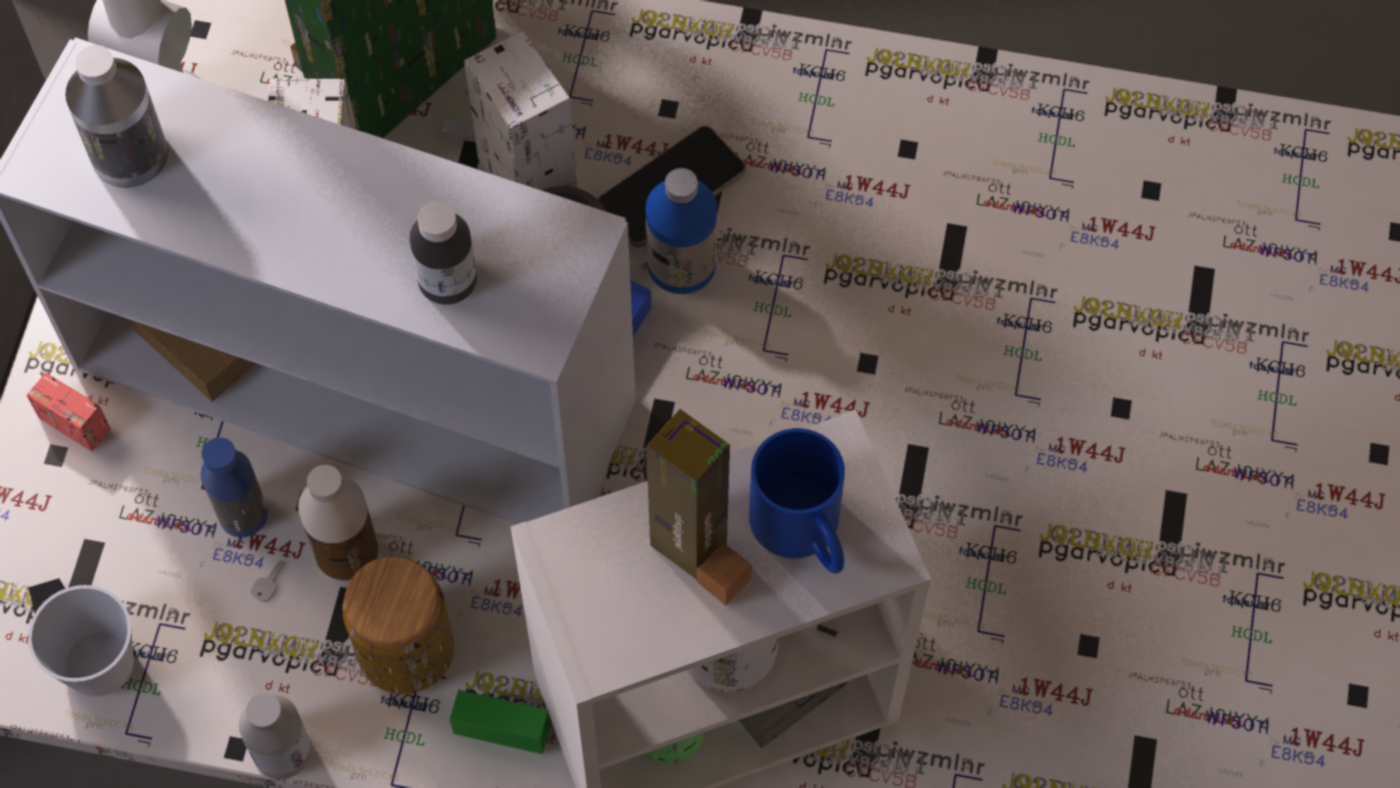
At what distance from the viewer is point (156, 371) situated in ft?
8.004

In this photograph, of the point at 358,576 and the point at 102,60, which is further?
the point at 358,576

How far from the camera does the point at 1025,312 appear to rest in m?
2.478

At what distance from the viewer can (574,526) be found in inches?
78.80

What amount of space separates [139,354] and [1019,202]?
0.877m

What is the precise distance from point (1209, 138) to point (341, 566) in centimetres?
97.3

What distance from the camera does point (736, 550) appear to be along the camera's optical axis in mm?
1993

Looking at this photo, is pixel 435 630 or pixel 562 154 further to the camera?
pixel 562 154

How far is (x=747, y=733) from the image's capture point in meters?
2.276

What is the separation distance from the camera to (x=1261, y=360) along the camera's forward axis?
8.056 ft

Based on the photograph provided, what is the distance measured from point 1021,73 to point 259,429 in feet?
2.795

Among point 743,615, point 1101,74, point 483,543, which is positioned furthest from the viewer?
point 1101,74

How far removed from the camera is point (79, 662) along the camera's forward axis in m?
2.312

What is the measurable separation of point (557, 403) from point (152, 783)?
1.037m

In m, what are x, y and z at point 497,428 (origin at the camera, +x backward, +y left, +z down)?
(-2.229, 0.178, 0.030)

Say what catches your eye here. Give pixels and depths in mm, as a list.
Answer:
- cup (83, 640): 2322 mm
- box (68, 411): 2370 mm

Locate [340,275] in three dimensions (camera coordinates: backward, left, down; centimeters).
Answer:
(-210.4, 29.8, -9.8)

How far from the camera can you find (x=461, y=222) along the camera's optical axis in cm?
203.5
